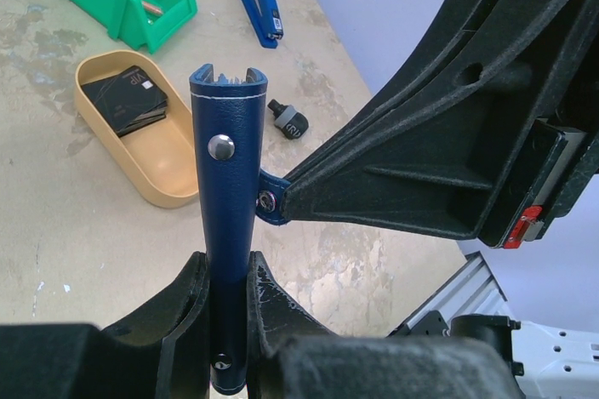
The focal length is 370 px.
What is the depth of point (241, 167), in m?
0.094
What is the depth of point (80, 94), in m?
0.379
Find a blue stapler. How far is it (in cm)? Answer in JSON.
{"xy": [262, 9], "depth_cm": 60.2}
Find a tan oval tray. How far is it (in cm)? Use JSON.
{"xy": [151, 152], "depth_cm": 43.0}
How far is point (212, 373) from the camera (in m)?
0.118
